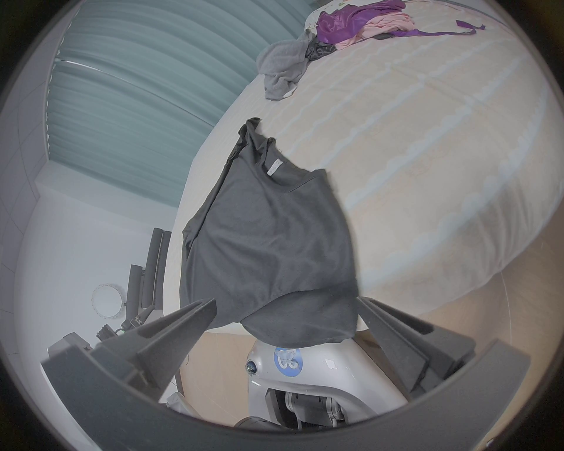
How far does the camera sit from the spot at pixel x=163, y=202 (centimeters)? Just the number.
214.6
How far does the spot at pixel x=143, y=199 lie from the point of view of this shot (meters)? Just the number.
1.903
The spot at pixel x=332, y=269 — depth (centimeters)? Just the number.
13.9
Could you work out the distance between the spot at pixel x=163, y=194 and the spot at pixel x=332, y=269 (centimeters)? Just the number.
272.9
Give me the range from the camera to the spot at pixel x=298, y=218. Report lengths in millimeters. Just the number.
190
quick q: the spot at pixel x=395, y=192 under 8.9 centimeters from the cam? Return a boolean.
false
